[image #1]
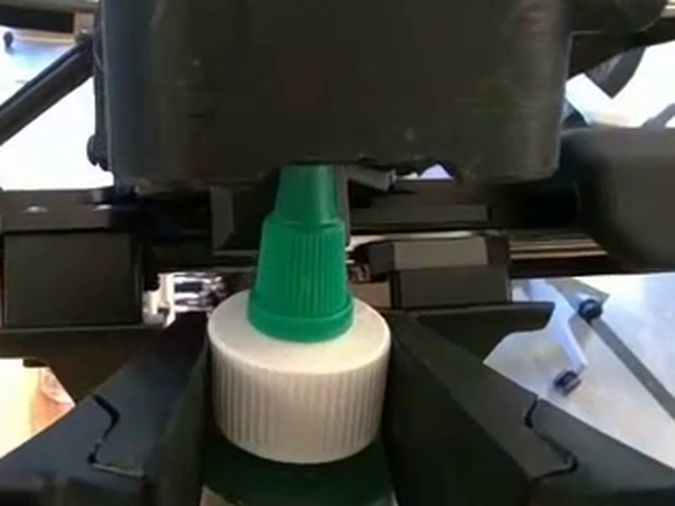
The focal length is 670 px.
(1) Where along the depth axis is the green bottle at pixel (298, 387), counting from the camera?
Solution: About 86 millimetres
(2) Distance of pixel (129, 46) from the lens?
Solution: About 61 millimetres
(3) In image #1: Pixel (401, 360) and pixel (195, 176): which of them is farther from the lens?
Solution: Pixel (401, 360)
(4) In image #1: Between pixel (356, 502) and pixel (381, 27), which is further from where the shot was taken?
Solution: Pixel (356, 502)
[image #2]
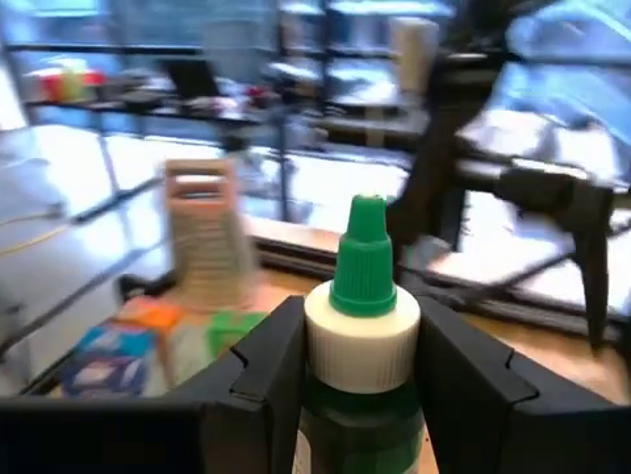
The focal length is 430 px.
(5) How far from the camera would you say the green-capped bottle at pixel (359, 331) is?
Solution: About 87 millimetres
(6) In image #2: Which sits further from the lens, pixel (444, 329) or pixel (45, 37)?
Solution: Pixel (45, 37)
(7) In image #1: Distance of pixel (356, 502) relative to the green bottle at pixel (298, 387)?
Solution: About 19 millimetres
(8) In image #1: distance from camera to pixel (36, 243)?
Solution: About 106 millimetres
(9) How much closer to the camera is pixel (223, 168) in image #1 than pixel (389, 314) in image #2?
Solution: 27 millimetres
